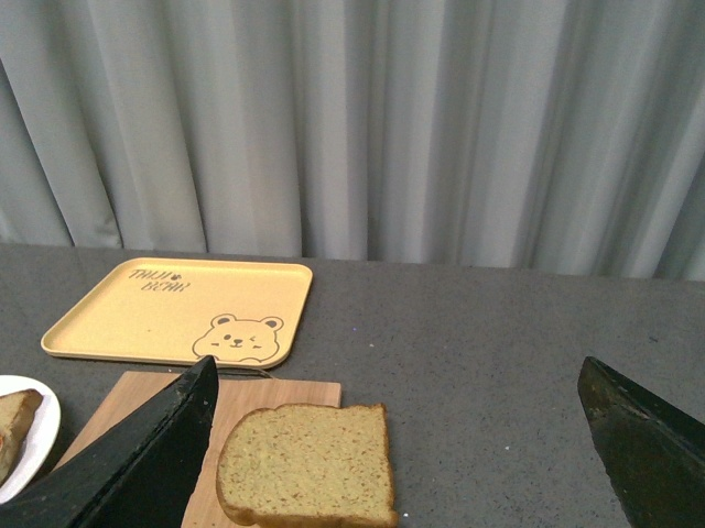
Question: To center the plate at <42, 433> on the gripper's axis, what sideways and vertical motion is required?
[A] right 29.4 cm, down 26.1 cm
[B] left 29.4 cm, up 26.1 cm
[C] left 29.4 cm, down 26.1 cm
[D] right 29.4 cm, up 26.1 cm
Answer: [C] left 29.4 cm, down 26.1 cm

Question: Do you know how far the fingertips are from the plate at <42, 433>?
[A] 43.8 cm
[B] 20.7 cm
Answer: [A] 43.8 cm

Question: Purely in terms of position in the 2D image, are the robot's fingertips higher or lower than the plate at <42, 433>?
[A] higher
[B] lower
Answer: [A] higher

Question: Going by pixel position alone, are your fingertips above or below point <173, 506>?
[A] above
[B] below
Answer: [A] above

